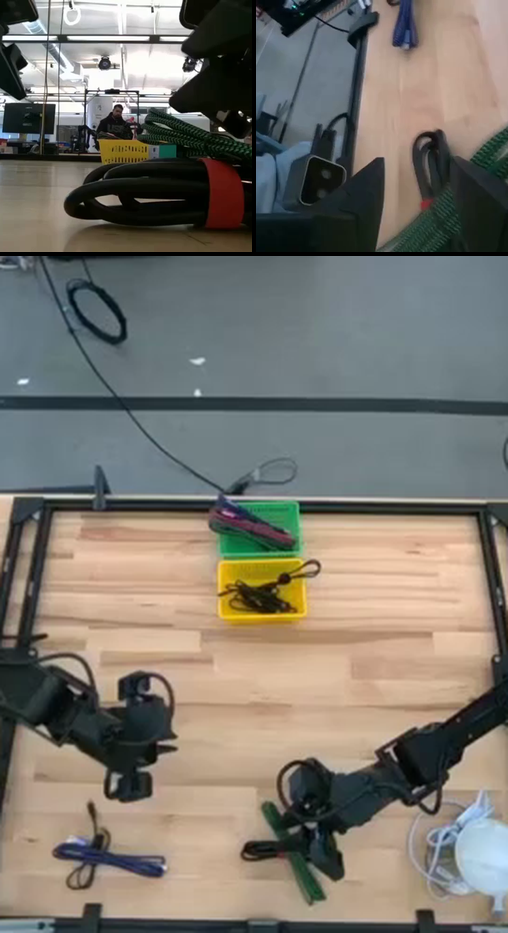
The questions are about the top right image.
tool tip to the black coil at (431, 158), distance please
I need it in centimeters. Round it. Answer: 6 cm
